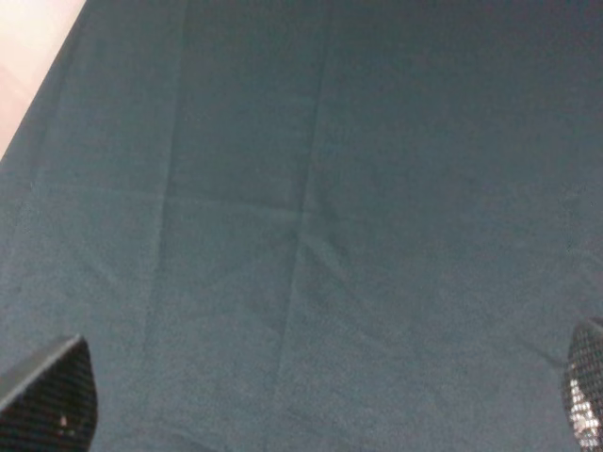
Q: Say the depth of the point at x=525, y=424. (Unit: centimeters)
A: approximately 34.9 centimeters
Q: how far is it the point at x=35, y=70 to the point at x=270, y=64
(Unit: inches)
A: approximately 21.9 inches
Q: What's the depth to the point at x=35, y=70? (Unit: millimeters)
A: approximately 897 millimeters
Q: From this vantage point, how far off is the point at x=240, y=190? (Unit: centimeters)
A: approximately 43.2 centimeters
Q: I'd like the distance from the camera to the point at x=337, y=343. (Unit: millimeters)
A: approximately 371 millimeters
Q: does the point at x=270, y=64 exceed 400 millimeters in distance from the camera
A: yep
